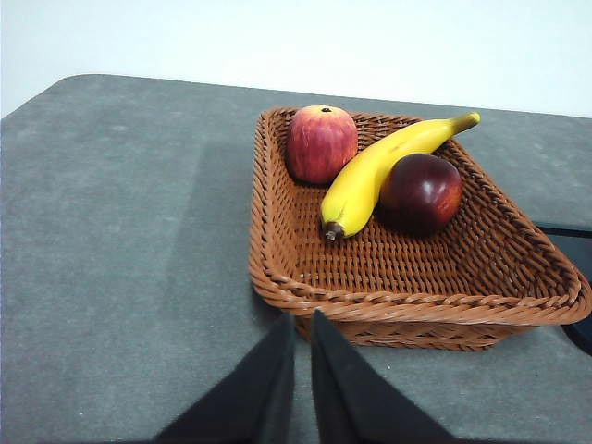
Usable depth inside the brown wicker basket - 5 centimetres
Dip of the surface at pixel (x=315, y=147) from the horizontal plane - 78°
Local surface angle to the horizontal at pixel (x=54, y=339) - 0°
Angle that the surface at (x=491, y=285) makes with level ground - 65°
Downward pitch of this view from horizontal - 33°
